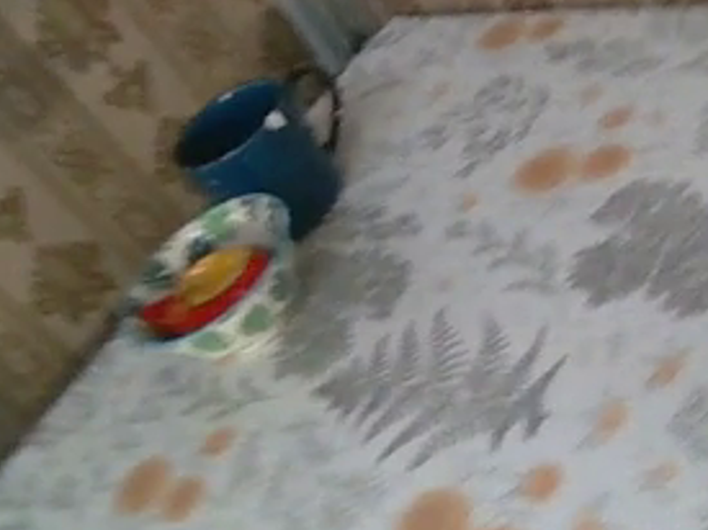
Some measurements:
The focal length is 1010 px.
Question: I need to know which is nearer the camera, point (377, 194) or point (16, 348).
Answer: Depth-wise, of point (377, 194) and point (16, 348), the nearer is point (377, 194).

Question: I need to know which is nearer the camera, point (34, 60) or point (186, 448).
Answer: Depth-wise, of point (34, 60) and point (186, 448), the nearer is point (186, 448).

Question: Tell me the distance from the viewpoint to point (647, 114).
Answer: The camera sees point (647, 114) at a depth of 589 mm.

